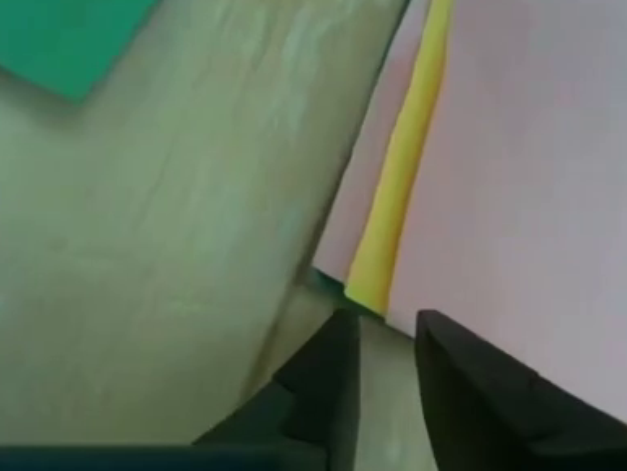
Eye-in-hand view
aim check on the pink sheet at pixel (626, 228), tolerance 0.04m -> no
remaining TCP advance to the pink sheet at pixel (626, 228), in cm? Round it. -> The pink sheet at pixel (626, 228) is 9cm ahead.
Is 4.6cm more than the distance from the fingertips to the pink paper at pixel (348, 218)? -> yes
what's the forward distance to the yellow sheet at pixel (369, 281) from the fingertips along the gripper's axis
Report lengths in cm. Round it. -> 2cm in the pointing direction.
